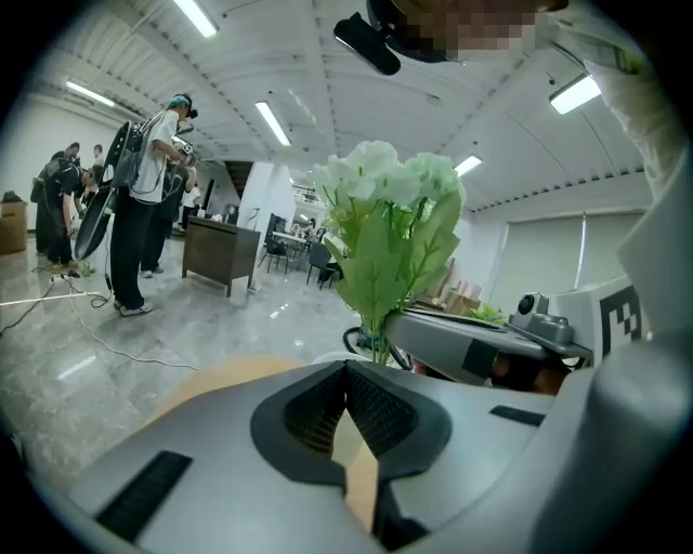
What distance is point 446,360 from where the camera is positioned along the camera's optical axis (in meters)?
0.080

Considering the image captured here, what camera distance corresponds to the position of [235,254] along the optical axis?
147.7 cm

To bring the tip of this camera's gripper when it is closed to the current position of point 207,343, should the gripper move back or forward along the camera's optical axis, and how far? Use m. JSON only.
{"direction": "forward", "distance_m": 0.752}

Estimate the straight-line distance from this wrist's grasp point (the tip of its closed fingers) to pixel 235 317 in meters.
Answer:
1.548

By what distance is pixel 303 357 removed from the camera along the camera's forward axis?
111.4 centimetres

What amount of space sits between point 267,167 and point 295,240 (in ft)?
8.304

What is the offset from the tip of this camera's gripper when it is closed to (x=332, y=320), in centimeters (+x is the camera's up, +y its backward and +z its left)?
(-43.2, -176.7, 15.8)

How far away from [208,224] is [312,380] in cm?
208.0

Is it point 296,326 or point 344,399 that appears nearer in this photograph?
point 344,399

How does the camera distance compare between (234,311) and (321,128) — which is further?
(321,128)

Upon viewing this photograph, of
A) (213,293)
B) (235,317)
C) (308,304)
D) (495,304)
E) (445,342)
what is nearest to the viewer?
(445,342)

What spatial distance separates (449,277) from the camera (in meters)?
4.145

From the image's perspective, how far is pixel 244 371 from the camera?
33.9 centimetres

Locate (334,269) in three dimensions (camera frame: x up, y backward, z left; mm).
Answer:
(179, -3108, 225)

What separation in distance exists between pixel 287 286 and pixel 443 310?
12.103 ft

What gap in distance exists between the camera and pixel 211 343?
2.880 ft

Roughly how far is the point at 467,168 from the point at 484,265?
224.2cm

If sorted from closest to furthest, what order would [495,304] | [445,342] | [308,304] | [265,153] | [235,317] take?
[445,342] → [235,317] → [308,304] → [495,304] → [265,153]

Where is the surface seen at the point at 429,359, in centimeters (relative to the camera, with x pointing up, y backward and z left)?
(-4.9, -8.8, -5.1)

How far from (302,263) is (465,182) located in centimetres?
419.8

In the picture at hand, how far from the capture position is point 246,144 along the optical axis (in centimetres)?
300.3

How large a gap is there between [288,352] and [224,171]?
18.563 ft

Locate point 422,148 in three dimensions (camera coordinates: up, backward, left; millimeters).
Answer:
(2225, -2203, -1306)

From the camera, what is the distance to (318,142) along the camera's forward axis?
276.3 centimetres

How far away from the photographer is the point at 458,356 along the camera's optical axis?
76mm

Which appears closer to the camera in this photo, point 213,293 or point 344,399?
point 344,399

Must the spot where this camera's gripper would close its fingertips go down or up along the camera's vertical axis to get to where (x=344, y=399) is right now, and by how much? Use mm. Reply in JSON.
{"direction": "down", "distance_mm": 22}
